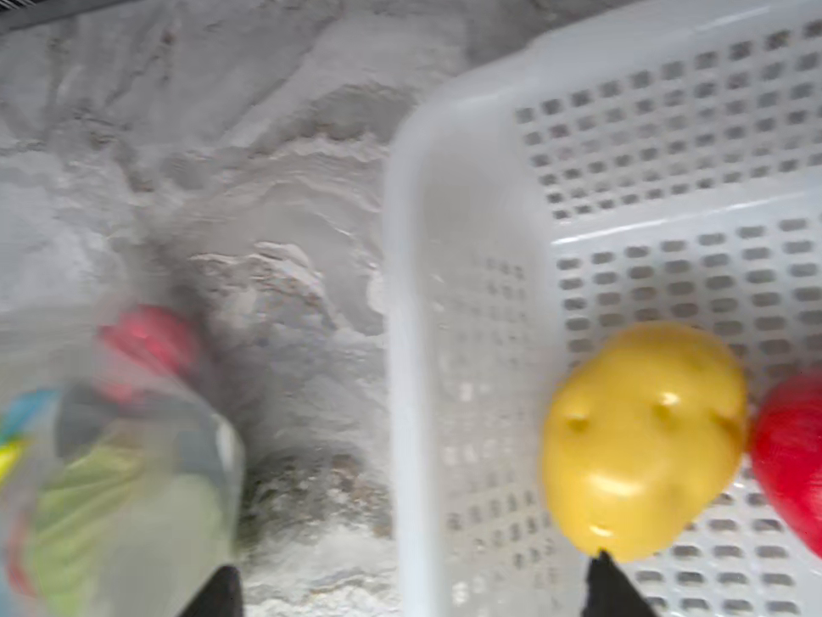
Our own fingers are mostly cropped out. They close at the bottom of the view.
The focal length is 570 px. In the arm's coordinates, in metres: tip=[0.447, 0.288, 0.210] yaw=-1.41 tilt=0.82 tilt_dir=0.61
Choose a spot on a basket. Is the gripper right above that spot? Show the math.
Basket: at (752, 158)
Where the gripper would land: (563, 498)
Gap right in the picture ≈ 0.084 m
Gap up in the picture ≈ 0.128 m
Picture right, in the arm's axes = (cos(yaw), sin(yaw)) = (cos(-1.41), sin(-1.41)) = (0.160, -0.987)
Picture up, in the arm's axes = (-sin(yaw), cos(yaw)) = (0.987, 0.160)
Move = gap right · picture right + gap up · picture up = 0.084 · (0.160, -0.987) + 0.128 · (0.987, 0.160) = (0.140, -0.062) m
Goal = tip + move = (0.447, 0.288) + (0.140, -0.062) = (0.587, 0.226) m
Length of the move = √(0.140² + (-0.062)²) = 0.153 m
Lined up (within 0.02 m)? 0.153 ≥ 0.02, so no
